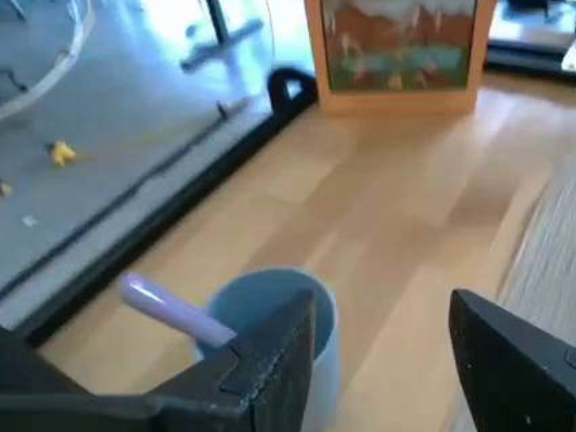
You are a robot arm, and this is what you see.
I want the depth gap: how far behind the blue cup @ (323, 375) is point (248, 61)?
2588 millimetres
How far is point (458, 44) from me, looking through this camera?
471 millimetres
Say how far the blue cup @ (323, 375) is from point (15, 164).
2528 millimetres
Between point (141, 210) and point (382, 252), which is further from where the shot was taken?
Point (141, 210)
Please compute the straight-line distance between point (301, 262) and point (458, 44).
301 millimetres
